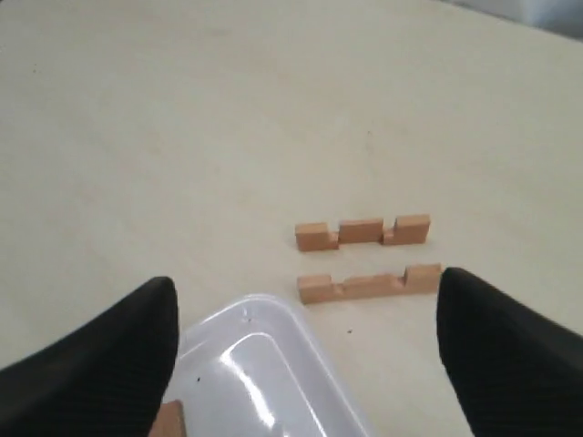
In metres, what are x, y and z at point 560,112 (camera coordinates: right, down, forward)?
(0.184, -0.060, 0.308)

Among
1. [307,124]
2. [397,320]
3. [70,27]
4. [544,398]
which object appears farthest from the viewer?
[70,27]

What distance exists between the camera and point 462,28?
368 mm

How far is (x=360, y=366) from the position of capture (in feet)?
0.766

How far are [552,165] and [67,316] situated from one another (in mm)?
309

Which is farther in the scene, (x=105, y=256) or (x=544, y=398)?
(x=105, y=256)

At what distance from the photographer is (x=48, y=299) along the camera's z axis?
0.901 ft

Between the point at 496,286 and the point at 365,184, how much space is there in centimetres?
9.7

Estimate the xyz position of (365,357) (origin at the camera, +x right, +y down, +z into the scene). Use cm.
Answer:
(3.9, 8.2, 23.5)

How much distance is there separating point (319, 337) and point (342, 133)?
0.145 metres

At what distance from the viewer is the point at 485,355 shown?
94 mm

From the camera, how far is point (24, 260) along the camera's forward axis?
0.292 meters

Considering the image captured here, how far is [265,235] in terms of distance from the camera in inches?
11.04

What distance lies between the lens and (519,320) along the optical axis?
88 millimetres

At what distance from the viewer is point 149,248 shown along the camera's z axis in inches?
11.23

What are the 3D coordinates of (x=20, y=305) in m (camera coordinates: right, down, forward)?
(-0.164, 0.064, 0.275)

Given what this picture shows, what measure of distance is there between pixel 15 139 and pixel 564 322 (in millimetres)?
395

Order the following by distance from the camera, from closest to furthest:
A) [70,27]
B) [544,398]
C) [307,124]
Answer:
[544,398] → [307,124] → [70,27]

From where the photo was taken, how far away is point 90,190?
318 mm

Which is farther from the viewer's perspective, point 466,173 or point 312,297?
point 466,173

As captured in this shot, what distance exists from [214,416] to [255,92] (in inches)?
9.12

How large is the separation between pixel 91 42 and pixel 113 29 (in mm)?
24

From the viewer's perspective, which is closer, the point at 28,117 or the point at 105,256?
the point at 105,256
